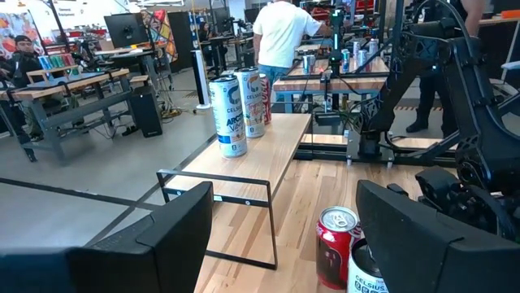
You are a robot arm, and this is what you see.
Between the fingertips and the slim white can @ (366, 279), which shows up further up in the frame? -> the fingertips
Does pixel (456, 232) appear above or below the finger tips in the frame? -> below
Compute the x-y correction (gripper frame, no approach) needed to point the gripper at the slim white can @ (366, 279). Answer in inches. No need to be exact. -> right by 4 in; down by 6 in
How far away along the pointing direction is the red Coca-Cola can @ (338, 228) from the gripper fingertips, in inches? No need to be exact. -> 8 in
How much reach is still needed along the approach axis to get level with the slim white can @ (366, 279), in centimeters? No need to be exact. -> 11 cm
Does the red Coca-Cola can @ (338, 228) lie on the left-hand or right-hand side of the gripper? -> right
